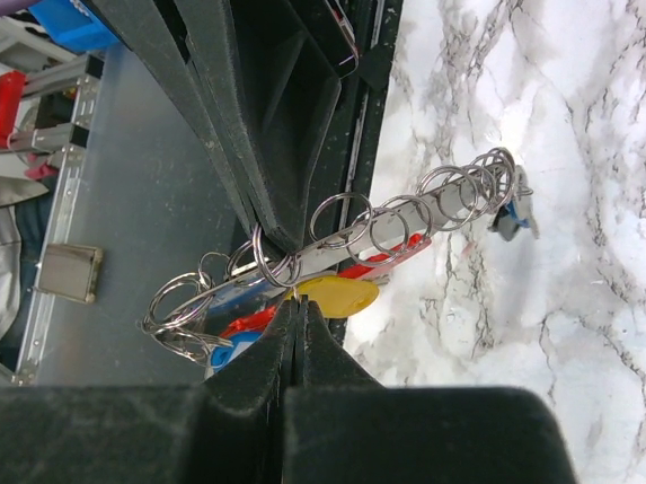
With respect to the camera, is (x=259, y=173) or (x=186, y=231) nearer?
(x=259, y=173)

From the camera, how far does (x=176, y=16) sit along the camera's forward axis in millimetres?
134

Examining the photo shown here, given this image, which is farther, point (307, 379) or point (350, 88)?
point (350, 88)

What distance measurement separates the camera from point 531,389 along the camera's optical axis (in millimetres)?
279

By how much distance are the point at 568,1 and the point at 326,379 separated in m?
0.343

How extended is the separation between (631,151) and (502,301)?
0.396 ft

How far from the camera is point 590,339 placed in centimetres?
26.5

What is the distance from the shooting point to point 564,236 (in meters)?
0.284

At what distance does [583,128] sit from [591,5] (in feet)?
0.284

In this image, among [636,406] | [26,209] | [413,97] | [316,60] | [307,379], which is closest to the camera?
[307,379]

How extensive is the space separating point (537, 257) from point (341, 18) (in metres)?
0.205

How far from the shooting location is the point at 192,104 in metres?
0.132

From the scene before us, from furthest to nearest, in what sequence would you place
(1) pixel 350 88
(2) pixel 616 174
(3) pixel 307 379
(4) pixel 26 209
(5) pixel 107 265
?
(4) pixel 26 209, (5) pixel 107 265, (1) pixel 350 88, (2) pixel 616 174, (3) pixel 307 379

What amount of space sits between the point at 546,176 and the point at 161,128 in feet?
1.558

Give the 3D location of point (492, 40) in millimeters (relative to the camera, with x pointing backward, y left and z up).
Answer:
(-338, -128, 153)

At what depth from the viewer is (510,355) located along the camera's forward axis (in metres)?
0.290

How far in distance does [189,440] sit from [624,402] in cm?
29.2

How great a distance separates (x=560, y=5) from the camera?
312 mm

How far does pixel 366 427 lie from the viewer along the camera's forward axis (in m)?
0.032

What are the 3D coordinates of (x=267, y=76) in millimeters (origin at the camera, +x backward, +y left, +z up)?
(-148, 18, 55)

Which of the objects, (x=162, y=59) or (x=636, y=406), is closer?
(x=162, y=59)

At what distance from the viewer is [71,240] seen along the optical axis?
0.683m

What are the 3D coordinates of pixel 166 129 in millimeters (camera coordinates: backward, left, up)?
(-578, 205, 147)
